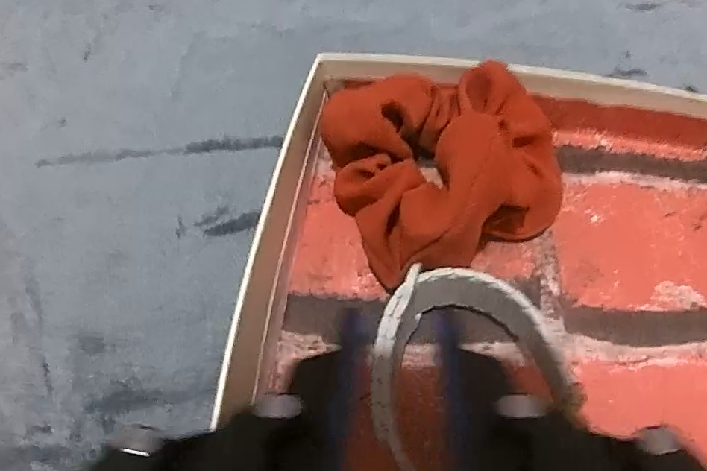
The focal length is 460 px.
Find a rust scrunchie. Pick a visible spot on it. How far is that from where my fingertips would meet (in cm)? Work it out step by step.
Where the fingertips would meet: pixel (396, 318), depth ≈ 13.1 cm
Rust scrunchie: pixel (488, 136), depth ≈ 13.6 cm
Ahead = object depth - fingertip depth = 13.6 - 13.1 = 0.5 cm
Right of the fingertips ≈ 2.8 cm
Down from the fingertips ≈ -5.4 cm
Straight-line distance = √(ahead² + right² + down²) = √(0.5² + 2.8² + (-5.4)²) = 6.1 cm
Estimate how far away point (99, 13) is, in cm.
28.0
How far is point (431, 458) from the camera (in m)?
0.127
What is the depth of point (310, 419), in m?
0.081
